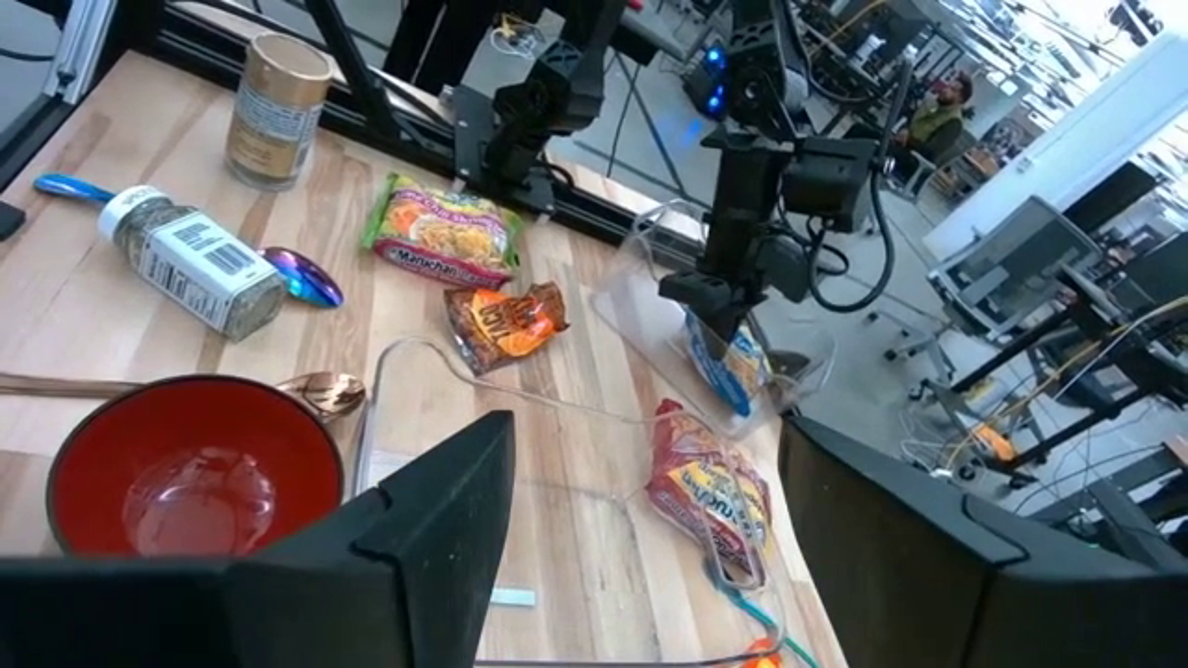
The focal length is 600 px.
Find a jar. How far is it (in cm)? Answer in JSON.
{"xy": [188, 256], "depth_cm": 37.2}
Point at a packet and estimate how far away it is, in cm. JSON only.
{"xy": [442, 232], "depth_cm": 54.5}
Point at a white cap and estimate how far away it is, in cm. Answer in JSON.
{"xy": [138, 193], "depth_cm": 37.9}
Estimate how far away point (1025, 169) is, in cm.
454.0
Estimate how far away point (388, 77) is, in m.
0.74
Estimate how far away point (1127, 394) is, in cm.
288.5
